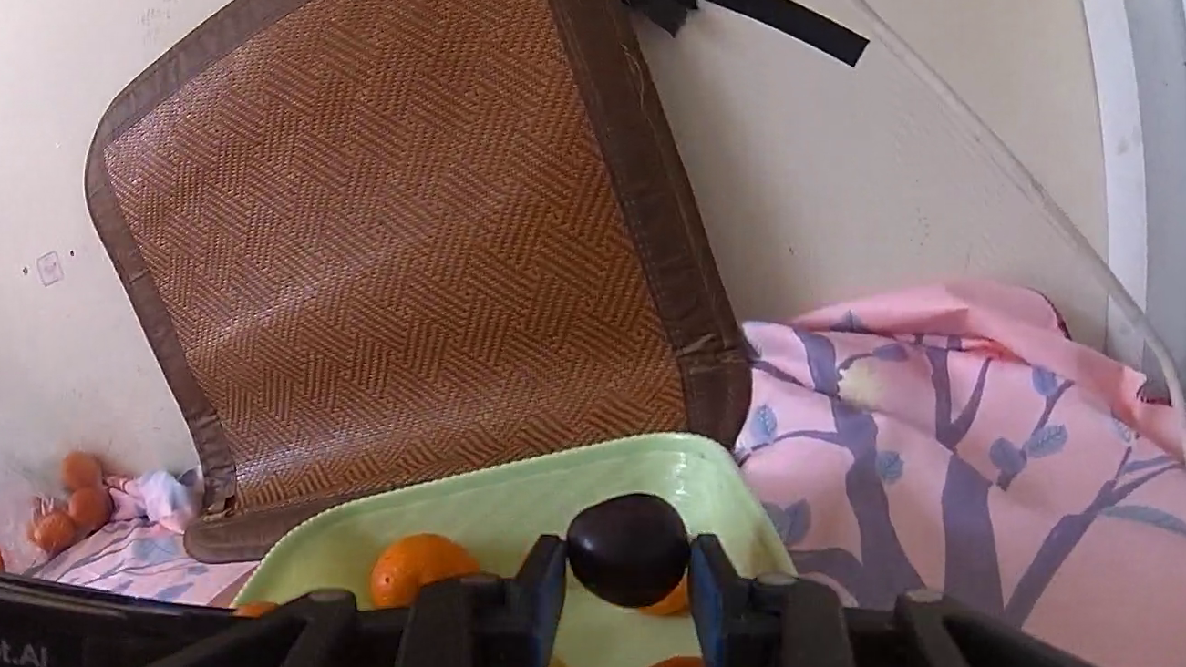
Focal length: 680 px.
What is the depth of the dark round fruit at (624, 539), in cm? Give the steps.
Physical size ≈ 2.5 cm
Endpoints: (609, 500), (651, 605)
Size in pixels = √((651 − 609)² + (605 − 500)²) = 113 px
Distance from the camera = focal length × physical size ÷ size in pixels = 680 × 2.5 ÷ 113 = 15.0 cm
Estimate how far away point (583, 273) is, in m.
0.353
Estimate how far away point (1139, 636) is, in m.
0.151
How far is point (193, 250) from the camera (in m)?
0.381
